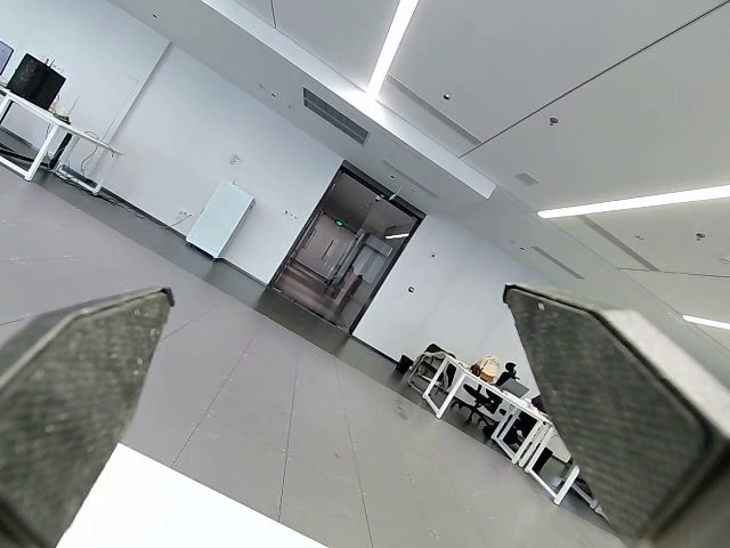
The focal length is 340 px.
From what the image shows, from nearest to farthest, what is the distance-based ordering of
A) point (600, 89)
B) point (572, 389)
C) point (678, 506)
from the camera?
point (678, 506) → point (572, 389) → point (600, 89)

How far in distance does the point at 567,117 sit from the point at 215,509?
10.041 feet

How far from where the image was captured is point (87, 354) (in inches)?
2.41

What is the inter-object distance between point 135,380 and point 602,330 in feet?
0.313

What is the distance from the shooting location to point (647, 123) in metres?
2.198

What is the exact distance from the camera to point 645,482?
0.174 feet

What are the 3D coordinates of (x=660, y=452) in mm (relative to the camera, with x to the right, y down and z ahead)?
(44, 25, 50)

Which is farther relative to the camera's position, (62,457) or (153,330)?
(153,330)

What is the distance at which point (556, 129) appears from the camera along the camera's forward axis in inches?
104.25

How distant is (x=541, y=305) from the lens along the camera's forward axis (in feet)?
0.256

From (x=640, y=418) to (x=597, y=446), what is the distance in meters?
0.013

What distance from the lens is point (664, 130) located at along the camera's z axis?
85.69 inches

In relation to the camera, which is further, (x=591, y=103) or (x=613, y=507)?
(x=591, y=103)

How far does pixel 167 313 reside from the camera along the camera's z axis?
9.3 cm

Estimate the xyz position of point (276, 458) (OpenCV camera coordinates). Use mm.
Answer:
(-417, 883, 1759)

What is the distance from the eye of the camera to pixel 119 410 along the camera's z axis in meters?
0.072

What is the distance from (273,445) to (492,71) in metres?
2.858
